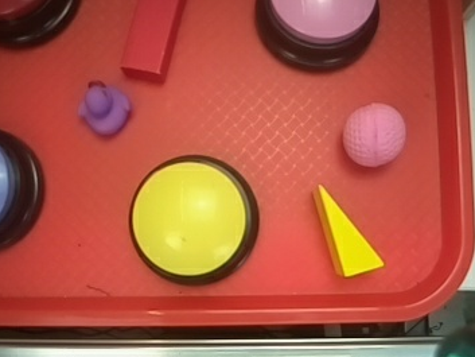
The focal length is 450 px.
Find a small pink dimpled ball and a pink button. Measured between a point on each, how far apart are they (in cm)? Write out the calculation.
Small pink dimpled ball: pixel (374, 135), depth ≈ 27.6 cm
Pink button: pixel (322, 2), depth ≈ 27.9 cm
Offset in the image plane ≈ 9.3 cm
Depth offset = 27.9 - 27.6 = 0.3 cm
Distance = sqrt(offset in the image plane^2 + depth offset^2) = sqrt(9.3^2 + 0.3^2) = 9.3 cm
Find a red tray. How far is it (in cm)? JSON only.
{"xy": [248, 305], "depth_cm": 29.9}
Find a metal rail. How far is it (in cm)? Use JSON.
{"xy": [167, 356], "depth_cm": 30.1}
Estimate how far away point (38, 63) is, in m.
0.31
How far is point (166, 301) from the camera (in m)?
0.30
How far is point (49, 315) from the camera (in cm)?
29.2
